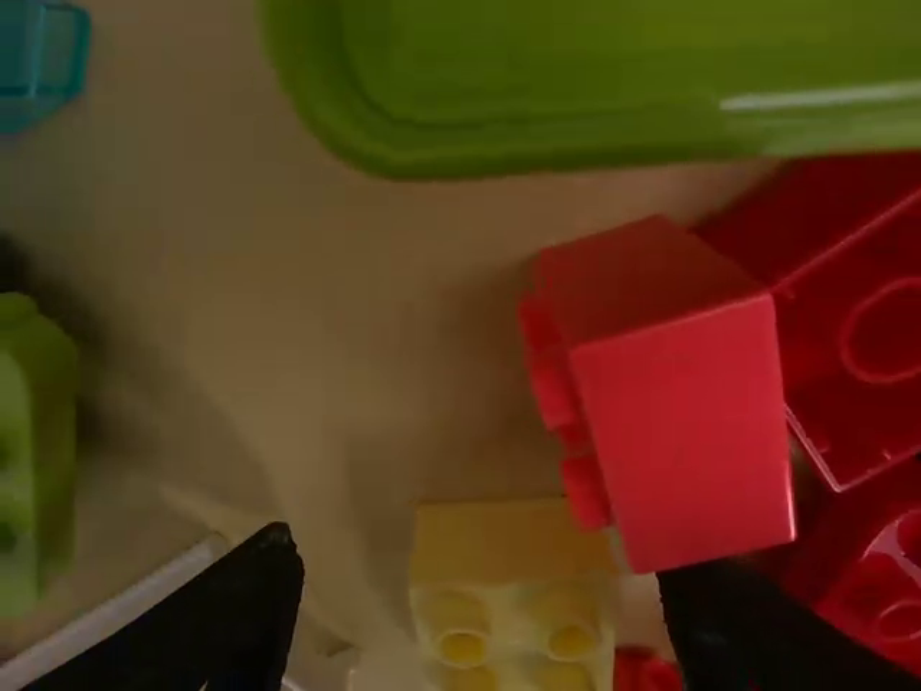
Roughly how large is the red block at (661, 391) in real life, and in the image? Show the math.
True span ≈ 4.3 cm
Opposite edges: (630, 227), (694, 562)
Apparent span = sqrt((694 - 630)^2 + (562 - 227)^2) = 341 px
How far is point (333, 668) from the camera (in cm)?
11.7
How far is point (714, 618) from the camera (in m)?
0.07
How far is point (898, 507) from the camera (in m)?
0.08
